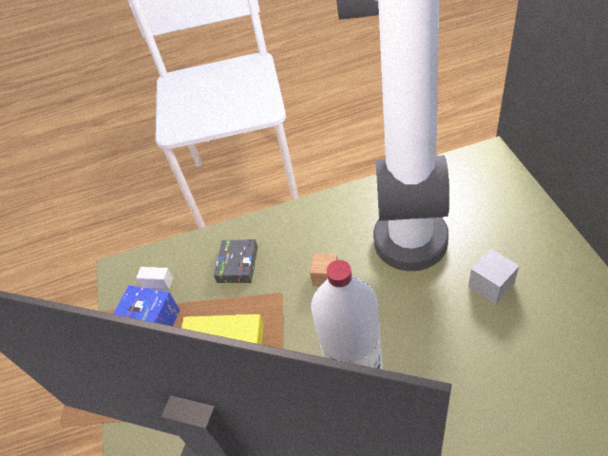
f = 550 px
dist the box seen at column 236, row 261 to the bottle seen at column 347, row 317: 419 mm.
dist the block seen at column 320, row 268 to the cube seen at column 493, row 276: 298 mm.
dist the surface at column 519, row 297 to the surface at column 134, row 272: 735 mm.
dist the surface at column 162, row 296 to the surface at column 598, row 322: 741 mm.
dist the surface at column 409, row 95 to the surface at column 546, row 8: 321 mm.
